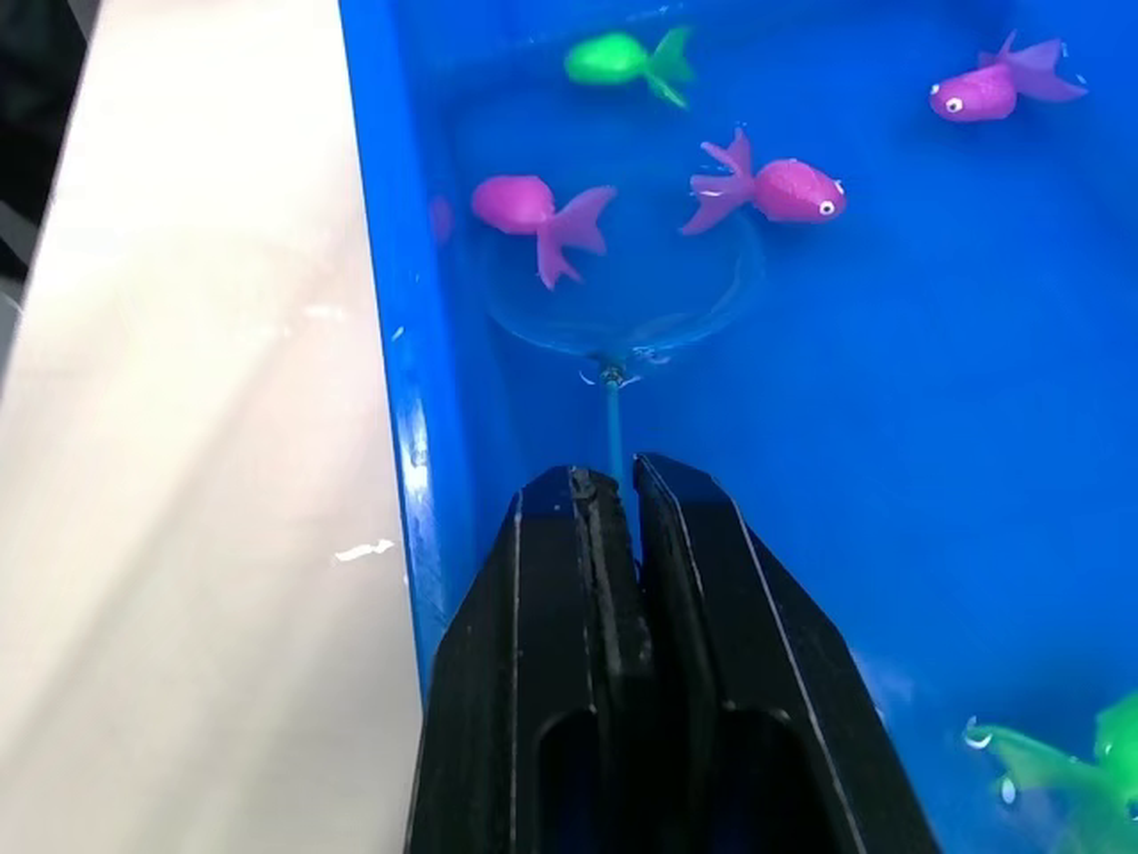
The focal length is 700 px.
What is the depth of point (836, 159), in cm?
19.2
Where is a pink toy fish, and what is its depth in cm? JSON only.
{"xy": [511, 203], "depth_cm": 18.3}
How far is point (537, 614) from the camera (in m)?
0.061
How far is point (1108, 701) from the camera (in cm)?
13.4
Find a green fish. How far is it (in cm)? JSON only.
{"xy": [607, 61], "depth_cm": 20.2}
